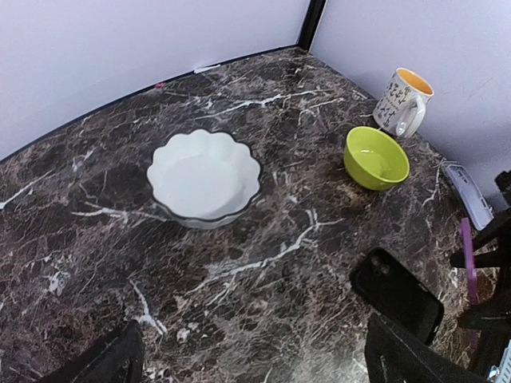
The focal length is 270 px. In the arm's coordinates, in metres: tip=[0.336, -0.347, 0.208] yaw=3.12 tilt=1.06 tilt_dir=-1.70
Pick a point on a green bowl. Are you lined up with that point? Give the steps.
Green bowl: pixel (377, 163)
Where the gripper would land, going straight down: (219, 356)
Gap right in the picture ~ 0.245 m
Gap up in the picture ~ 0.277 m
Picture right, in the arm's axes = (cos(yaw), sin(yaw)) = (cos(3.12), sin(3.12)) = (-1.000, 0.022)
Picture up, in the arm's axes = (-sin(yaw), cos(yaw)) = (-0.022, -1.000)
Move = gap right * picture right + gap up * picture up = 0.245 * (-1.000, 0.022) + 0.277 * (-0.022, -1.000) = (-0.251, -0.272) m
New position = tip + move = (0.336, -0.347) + (-0.251, -0.272) = (0.085, -0.619) m
Distance to move = sqrt((-0.251)**2 + (-0.272)**2) = 0.370 m
Lined up (within 0.02 m)? 0.370 >= 0.02, so no
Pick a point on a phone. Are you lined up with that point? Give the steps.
Phone: pixel (380, 279)
Where the gripper would land, going straight down: (219, 356)
Gap right in the picture ~ 0.204 m
Gap up in the picture ~ 0.085 m
Picture right, in the arm's axes = (cos(yaw), sin(yaw)) = (cos(3.12), sin(3.12)) = (-1.000, 0.022)
Picture up, in the arm's axes = (-sin(yaw), cos(yaw)) = (-0.022, -1.000)
Move = gap right * picture right + gap up * picture up = 0.204 * (-1.000, 0.022) + 0.085 * (-0.022, -1.000) = (-0.206, -0.081) m
New position = tip + move = (0.336, -0.347) + (-0.206, -0.081) = (0.130, -0.428) m
Distance to move = sqrt((-0.206)**2 + (-0.081)**2) = 0.221 m
Lined up (within 0.02 m)? 0.221 >= 0.02, so no
